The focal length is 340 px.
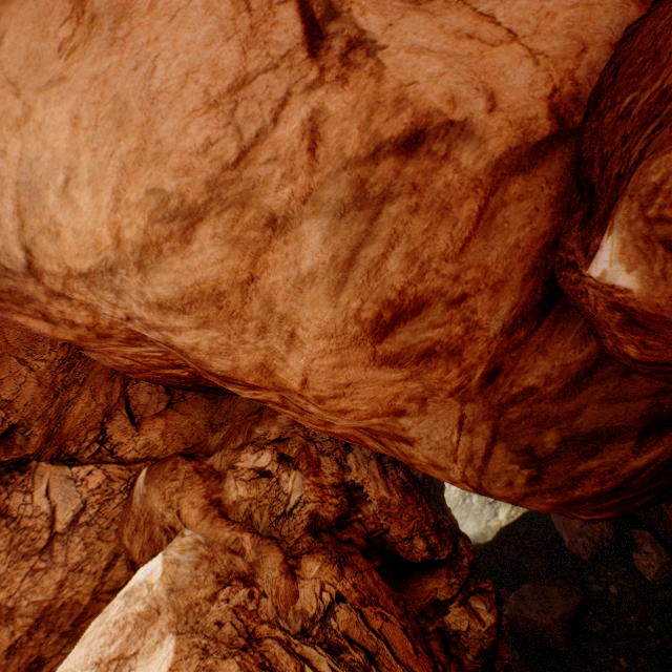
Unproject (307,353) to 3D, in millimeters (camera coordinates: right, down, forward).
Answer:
(-562, 337, 6543)

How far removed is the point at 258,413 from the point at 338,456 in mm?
4406

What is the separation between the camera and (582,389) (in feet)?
22.2

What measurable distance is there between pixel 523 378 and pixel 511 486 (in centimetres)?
325

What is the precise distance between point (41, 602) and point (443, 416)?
15.1 meters

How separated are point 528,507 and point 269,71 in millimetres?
11495

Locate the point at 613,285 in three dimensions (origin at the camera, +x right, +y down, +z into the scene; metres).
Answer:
(3.96, -0.73, 4.79)

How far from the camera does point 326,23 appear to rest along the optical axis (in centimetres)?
565

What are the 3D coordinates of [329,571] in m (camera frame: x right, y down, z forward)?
(-0.21, 7.34, 10.47)

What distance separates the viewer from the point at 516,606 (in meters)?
21.5

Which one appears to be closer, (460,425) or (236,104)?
(236,104)

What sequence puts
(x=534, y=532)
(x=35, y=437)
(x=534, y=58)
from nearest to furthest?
1. (x=534, y=58)
2. (x=35, y=437)
3. (x=534, y=532)

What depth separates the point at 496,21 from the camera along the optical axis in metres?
5.55

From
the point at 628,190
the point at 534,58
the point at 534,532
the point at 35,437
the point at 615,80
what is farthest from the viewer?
the point at 534,532

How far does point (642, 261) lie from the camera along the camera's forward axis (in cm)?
423

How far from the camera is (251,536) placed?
10719mm

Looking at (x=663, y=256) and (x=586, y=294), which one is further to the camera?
(x=586, y=294)

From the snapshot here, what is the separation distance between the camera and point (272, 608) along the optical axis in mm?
9430

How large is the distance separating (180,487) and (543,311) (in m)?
12.5

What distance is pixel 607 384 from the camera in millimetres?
6680

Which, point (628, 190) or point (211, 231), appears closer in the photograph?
point (628, 190)

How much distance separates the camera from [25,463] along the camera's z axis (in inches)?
553

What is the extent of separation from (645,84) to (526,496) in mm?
8415
